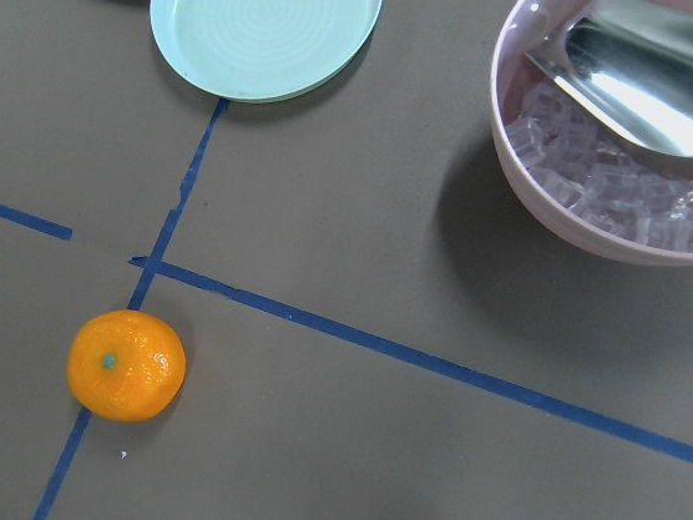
If you kept only the pixel columns with index below width / 2, would the orange at pixel [125, 373] still be visible?
A. no
B. yes
=> B
Dragging the orange at pixel [125, 373] to the right in the image: toward the centre or away from the centre?
A. toward the centre
B. away from the centre
=> A
